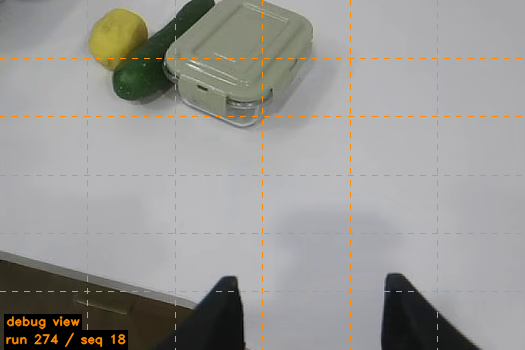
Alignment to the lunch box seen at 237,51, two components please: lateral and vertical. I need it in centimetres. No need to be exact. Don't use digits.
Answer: Left: six centimetres; up: two centimetres
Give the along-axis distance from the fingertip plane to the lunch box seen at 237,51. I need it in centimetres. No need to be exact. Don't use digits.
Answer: Thirty-six centimetres
